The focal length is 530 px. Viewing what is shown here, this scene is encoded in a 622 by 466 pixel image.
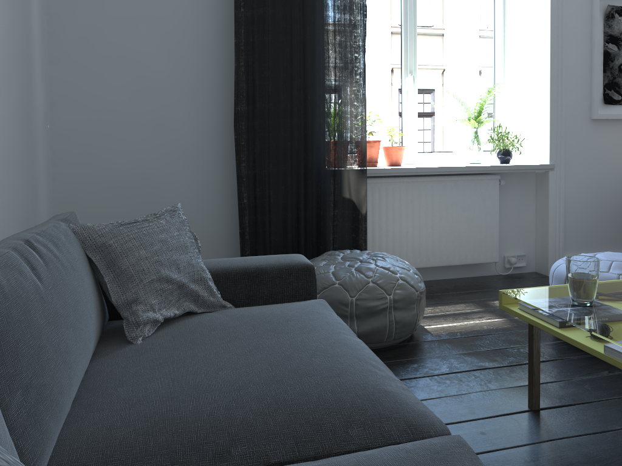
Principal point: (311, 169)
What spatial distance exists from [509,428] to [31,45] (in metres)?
2.60

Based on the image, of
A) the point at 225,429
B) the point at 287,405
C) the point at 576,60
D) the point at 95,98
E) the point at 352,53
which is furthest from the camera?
the point at 576,60

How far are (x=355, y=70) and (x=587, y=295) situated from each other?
1.88 meters

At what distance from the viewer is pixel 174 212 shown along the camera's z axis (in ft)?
5.98

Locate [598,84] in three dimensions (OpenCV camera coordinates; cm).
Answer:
(198, -59, 368)

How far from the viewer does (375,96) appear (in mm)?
3845

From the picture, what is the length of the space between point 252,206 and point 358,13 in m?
1.28

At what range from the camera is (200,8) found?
3055 mm

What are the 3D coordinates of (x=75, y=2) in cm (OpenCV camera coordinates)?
(-127, -91, 289)

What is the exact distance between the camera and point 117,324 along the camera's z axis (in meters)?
1.67

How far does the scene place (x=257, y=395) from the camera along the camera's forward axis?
1.12 meters

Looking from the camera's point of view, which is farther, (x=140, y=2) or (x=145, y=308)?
(x=140, y=2)

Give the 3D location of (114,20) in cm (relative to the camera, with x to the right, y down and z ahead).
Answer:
(-108, -82, 295)

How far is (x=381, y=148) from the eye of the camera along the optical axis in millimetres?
3872

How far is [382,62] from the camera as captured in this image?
3850 mm

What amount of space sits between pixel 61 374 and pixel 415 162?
10.4 ft

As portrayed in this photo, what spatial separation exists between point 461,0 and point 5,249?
367 cm

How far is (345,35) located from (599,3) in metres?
1.92

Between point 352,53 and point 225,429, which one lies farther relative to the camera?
point 352,53

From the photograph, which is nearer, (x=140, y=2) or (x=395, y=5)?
(x=140, y=2)

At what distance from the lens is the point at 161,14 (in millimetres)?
3003

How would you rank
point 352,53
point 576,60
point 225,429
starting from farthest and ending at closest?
1. point 576,60
2. point 352,53
3. point 225,429

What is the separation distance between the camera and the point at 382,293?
7.64 ft
